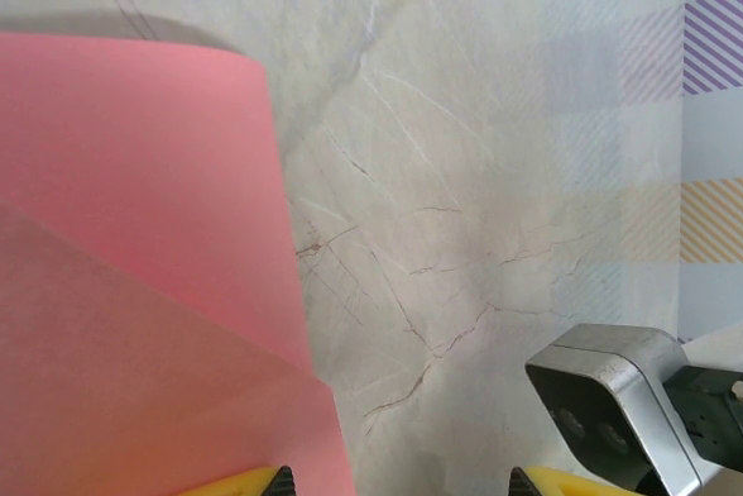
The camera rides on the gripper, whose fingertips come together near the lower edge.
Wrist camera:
Q: Looking down the gripper's axis, how far ahead of the tips is the pink paper at <140, 186>? I need it in inches.
A: 0.4 inches or so.
Q: Which way is the pink paper at <140, 186>, left or right of the gripper jaws?
A: Left for the pink paper at <140, 186>.
Q: Would you say the end effector should go up or down, in its camera view, to point directly at the pink paper at <140, 186>?
A: Up in the wrist-cam view.
